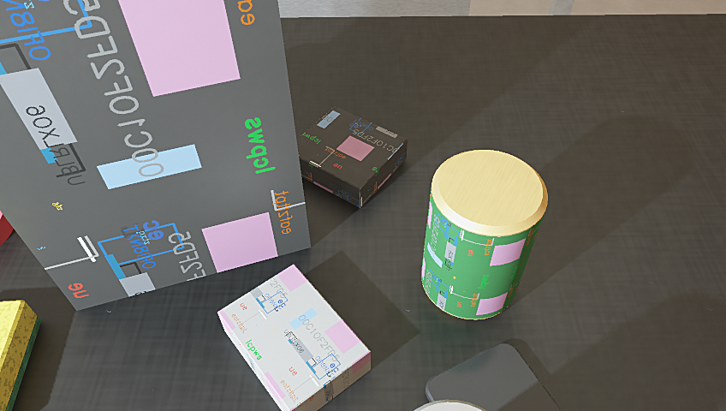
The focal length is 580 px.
The depth of the can at <480, 231> is 348 mm.
Measured from the camera, the closer of the box at <349, 155> and the spot at pixel <457, 107> is the box at <349, 155>.
The can at <480, 231> and the spot at pixel <300, 147> sit about 220 mm from each other.
Along the camera's viewing axis, the spot at pixel <272, 140> is 376 mm out.
The distance from the camera to the spot at pixel <199, 234> comes out to 418 mm.
